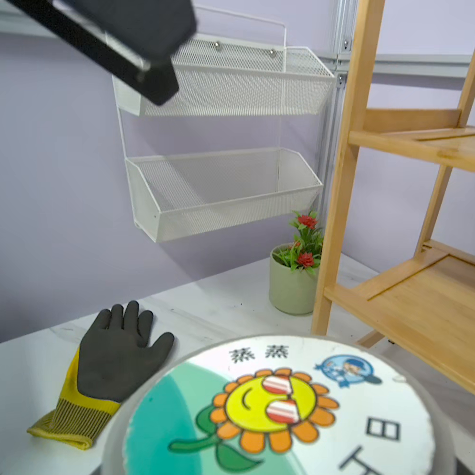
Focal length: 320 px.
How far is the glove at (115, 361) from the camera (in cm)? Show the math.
Physical size ≈ 21.7 cm
Edge pixels: (62, 442), (149, 311)
Size in the image = √((149 - 62)² + (442 - 311)²) = 157 px
Distance = focal length × physical size / size in the image = 320 × 21.7 / 157 = 44.2 cm
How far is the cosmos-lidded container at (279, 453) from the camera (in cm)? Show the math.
Physical size ≈ 7.4 cm
Edge pixels: (104, 453), (453, 453)
Size in the image = 453 - 104 = 349 px
Distance = focal length × physical size / size in the image = 320 × 7.4 / 349 = 6.8 cm
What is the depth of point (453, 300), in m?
0.341
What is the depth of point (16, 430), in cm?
37.3
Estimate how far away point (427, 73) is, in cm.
57.4
